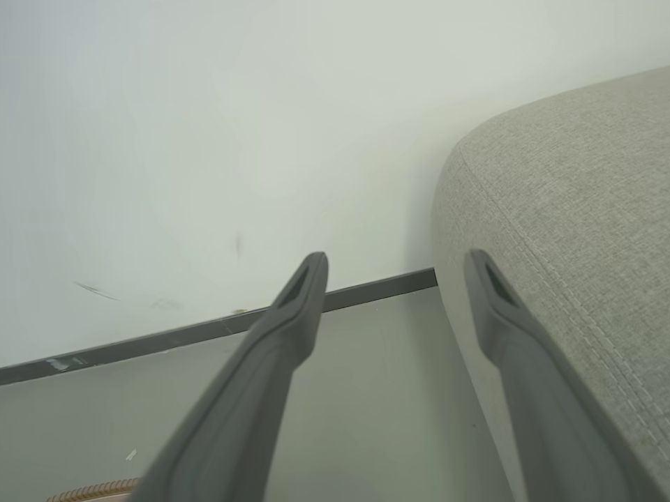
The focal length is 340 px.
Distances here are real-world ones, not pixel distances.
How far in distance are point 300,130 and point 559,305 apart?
0.331m

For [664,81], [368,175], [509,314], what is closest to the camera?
[509,314]

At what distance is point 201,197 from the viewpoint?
0.462m

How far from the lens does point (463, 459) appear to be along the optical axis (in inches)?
15.05

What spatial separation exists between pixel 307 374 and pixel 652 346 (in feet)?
1.530

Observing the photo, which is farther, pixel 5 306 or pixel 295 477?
pixel 5 306

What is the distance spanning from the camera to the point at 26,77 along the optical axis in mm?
369

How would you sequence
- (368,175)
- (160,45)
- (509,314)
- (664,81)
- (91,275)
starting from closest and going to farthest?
1. (509,314)
2. (664,81)
3. (160,45)
4. (368,175)
5. (91,275)

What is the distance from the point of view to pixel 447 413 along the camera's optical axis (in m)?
0.422

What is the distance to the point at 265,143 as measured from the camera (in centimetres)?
41.4

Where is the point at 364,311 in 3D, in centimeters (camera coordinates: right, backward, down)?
(5.2, -58.4, 10.2)

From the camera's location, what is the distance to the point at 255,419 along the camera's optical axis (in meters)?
0.066

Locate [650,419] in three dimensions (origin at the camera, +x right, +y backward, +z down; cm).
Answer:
(11.8, -11.3, 6.4)

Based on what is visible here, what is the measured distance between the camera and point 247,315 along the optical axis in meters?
0.609

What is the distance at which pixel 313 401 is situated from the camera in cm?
49.5

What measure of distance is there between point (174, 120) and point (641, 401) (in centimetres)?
45.4

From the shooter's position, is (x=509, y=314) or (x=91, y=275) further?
(x=91, y=275)

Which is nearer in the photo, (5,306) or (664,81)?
(664,81)

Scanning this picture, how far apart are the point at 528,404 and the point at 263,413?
51 millimetres

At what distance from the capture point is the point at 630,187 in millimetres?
166

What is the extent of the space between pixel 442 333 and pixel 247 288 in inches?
12.39

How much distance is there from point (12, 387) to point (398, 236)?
0.793 meters

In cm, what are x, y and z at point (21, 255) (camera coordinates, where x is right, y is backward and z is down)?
(-43.9, -52.2, 0.6)
